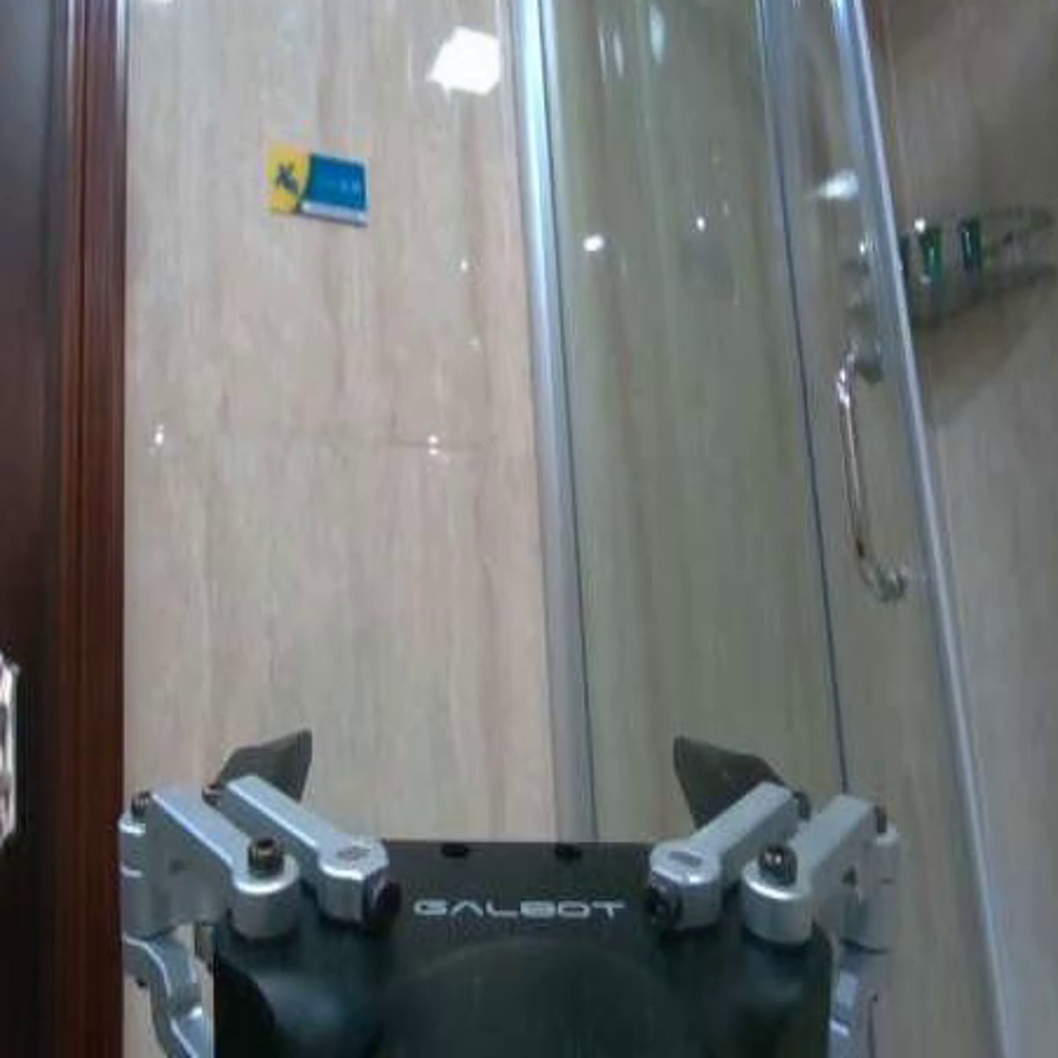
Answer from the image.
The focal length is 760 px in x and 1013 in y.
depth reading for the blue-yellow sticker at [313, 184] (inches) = 35.1
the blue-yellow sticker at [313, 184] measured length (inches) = 4.6
